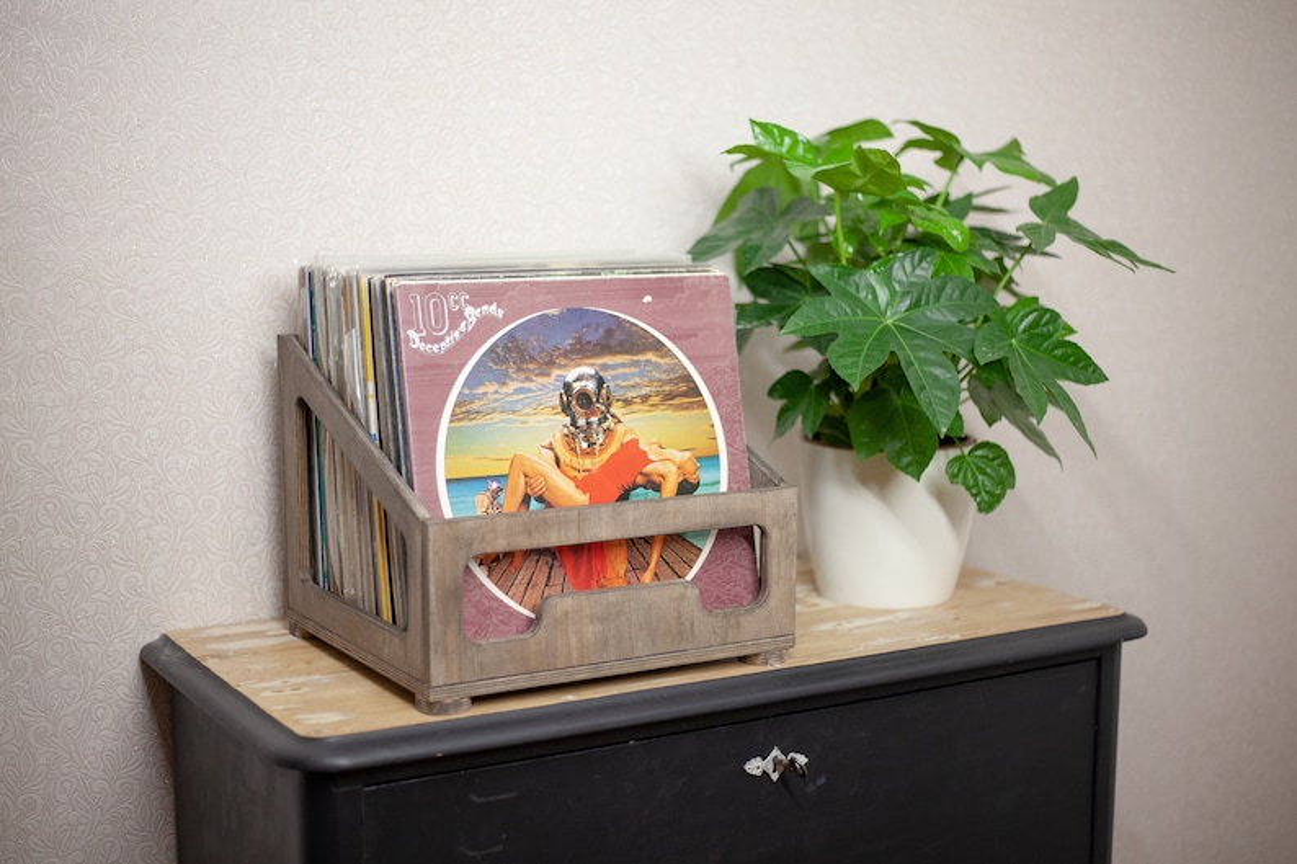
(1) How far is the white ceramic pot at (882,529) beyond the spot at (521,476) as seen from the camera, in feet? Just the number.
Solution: 0.9
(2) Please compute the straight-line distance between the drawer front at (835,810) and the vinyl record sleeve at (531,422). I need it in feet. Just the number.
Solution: 1.5
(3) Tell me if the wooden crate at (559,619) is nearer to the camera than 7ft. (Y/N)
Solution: Y.
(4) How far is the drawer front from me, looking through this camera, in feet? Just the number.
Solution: 5.9
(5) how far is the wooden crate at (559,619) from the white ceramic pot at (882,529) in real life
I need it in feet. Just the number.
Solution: 1.4
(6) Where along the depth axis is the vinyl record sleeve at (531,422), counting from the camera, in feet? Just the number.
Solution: 5.6
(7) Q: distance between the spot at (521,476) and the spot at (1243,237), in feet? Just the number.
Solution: 4.2
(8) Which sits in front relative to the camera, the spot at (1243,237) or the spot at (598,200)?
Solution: spot at (598,200)
